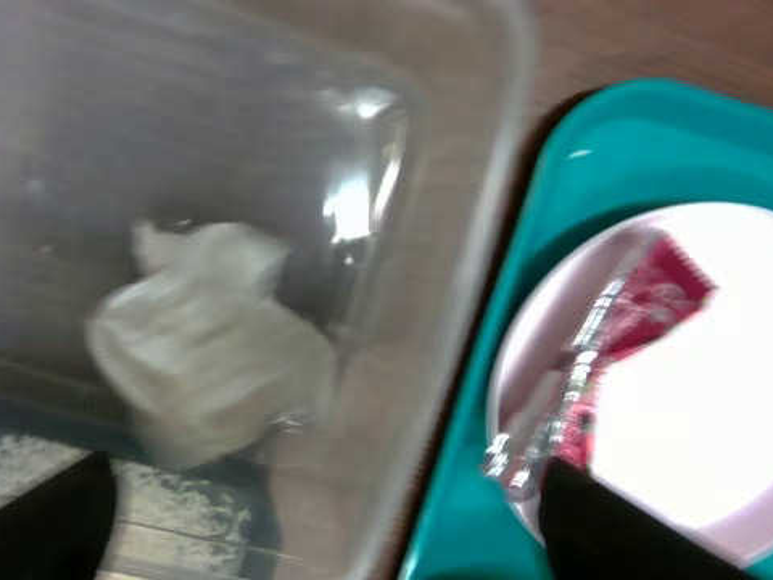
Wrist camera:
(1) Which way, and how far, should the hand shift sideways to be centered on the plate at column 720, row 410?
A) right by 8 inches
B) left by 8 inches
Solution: A
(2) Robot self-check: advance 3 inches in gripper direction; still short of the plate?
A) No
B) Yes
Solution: B
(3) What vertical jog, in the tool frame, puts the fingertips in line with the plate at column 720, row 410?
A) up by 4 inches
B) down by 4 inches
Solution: B
